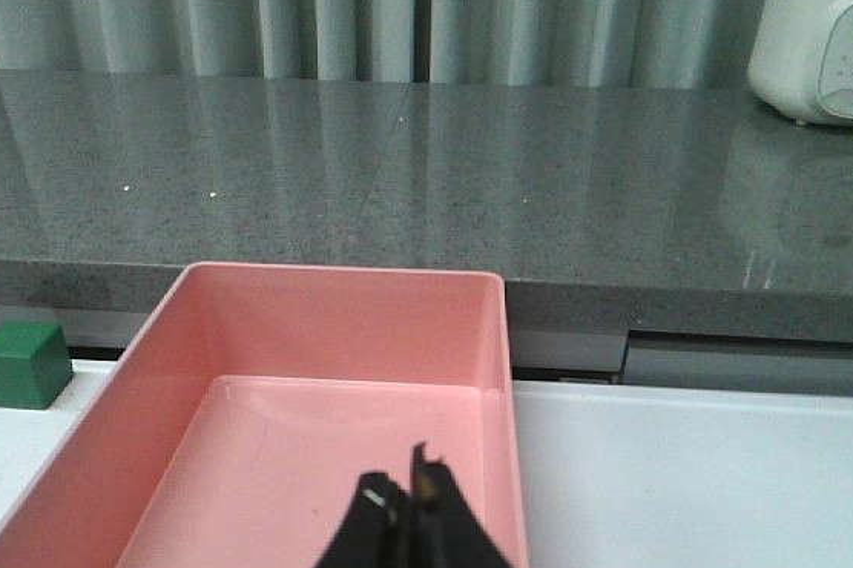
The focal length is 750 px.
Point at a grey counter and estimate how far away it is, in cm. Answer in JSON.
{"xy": [368, 154], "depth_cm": 84.2}
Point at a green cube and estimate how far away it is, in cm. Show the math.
Location: (22, 363)
Edge pixels: (21, 321), (21, 409)
Size in pixels = 409 − 321 = 88 px
Physical size ≈ 6.9 cm
Depth = focal length × physical size / size in pixels = 750 × 6.9 / 88 = 58.8 cm
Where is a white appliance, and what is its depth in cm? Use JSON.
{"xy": [826, 39], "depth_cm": 84.4}
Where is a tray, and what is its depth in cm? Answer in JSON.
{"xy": [307, 478], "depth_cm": 51.5}
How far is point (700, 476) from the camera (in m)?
0.527
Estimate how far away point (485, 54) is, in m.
1.132
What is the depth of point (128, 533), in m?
0.466
